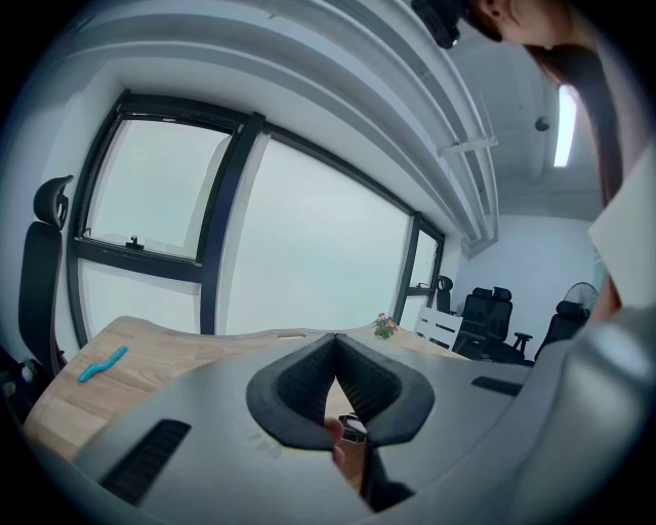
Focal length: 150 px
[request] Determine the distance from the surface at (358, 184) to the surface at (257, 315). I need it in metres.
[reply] 1.184 m
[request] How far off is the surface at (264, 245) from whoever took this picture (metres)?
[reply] 0.855 m
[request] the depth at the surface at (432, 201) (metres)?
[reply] 1.179 m
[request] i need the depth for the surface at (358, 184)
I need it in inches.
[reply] 44.5 in
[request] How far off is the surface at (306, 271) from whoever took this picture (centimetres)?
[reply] 101.5 cm
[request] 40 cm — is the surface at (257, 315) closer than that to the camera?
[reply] No
